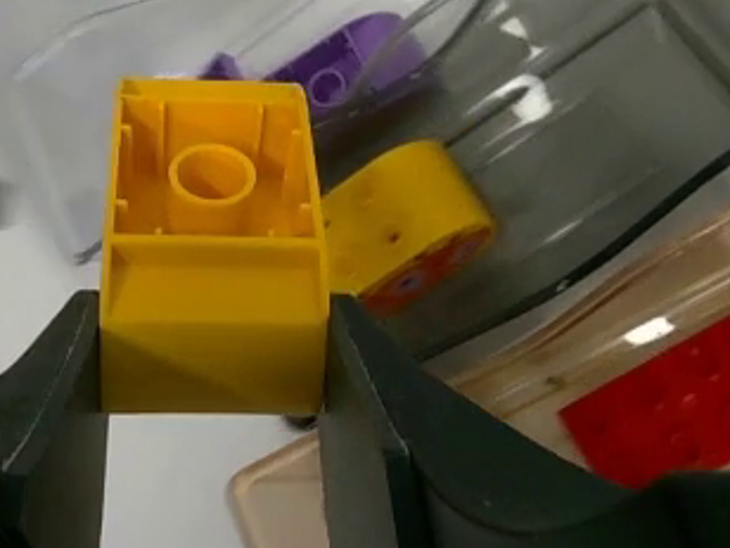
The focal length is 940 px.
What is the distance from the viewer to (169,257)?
0.421 feet

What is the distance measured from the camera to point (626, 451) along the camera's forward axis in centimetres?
26.7

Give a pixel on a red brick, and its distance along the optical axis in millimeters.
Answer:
(702, 392), 262 millimeters

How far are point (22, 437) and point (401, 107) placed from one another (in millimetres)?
236

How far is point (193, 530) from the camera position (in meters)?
0.330

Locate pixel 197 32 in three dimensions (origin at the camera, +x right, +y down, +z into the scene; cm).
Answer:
(-6.7, -9.7, 36.3)

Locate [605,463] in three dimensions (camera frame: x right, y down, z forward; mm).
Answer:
(64, 50, 269)

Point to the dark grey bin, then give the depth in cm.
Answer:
(643, 48), 30.0 cm

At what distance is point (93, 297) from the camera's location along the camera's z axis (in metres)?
0.138

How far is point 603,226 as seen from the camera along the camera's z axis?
29.7 centimetres

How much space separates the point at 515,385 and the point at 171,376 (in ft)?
0.584

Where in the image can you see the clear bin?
[169, 60]

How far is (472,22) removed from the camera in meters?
0.277

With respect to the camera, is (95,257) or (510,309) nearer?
(510,309)

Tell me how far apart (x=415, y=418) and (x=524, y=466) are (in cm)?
1.5

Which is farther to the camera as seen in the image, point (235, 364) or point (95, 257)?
point (95, 257)

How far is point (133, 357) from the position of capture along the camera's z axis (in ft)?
0.417

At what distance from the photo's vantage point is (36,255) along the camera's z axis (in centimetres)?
37.5

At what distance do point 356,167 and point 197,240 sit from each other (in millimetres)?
182
